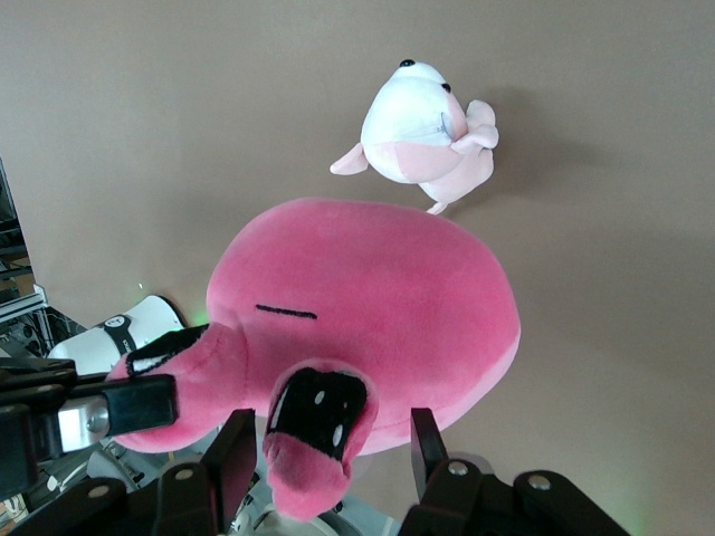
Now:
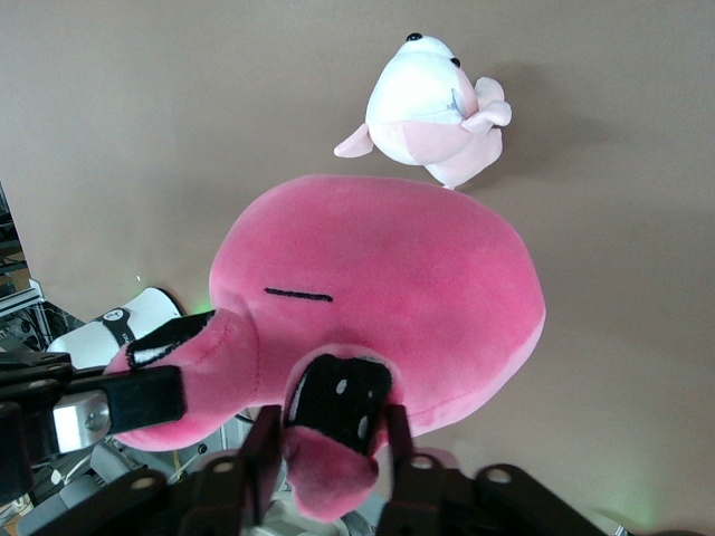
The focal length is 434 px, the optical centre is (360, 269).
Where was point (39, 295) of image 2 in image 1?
[43, 300]
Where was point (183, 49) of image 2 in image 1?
[190, 66]
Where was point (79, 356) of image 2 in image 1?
[82, 362]
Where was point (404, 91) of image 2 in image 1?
[397, 114]
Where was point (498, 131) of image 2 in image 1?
[489, 152]
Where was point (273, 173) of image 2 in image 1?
[273, 187]
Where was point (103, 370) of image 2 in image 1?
[104, 377]
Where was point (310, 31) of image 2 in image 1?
[311, 53]
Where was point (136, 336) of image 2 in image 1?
[136, 343]
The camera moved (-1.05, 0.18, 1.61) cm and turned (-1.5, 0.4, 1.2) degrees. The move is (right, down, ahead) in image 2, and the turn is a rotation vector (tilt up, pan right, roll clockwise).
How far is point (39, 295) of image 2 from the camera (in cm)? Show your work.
Match in image 1: (43, 300)
Lens distortion: small
Without the rotation = (43, 300) rotated by (1.5, -0.4, -1.2) degrees = (39, 295)
Parallax in x = 39 - 39 = 0 px, too small to triangulate
Depth: about 139.7 cm
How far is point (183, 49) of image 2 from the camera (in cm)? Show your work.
Match in image 1: (190, 66)
Lens distortion: small
Without the rotation = (190, 66) rotated by (1.5, -0.4, -1.2) degrees = (180, 55)
Parallax in y = 55 - 49 = 6 px, too small to triangulate
Depth: about 70.0 cm
